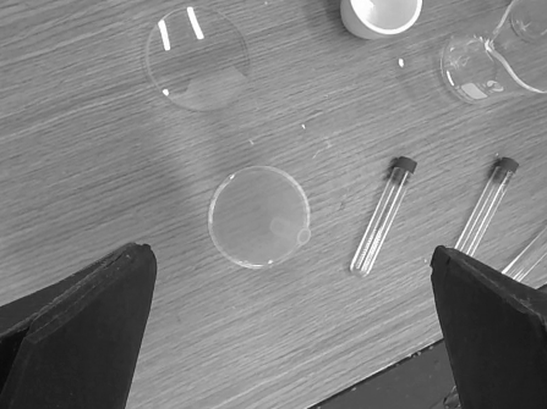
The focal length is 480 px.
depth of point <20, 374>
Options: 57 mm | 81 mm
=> 81 mm
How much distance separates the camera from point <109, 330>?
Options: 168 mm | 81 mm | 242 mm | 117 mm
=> 117 mm
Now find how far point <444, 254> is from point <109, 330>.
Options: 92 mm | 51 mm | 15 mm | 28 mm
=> 92 mm
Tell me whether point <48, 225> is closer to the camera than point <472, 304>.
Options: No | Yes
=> No
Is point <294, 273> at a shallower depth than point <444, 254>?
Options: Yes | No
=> No
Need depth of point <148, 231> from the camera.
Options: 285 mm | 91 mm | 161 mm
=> 285 mm
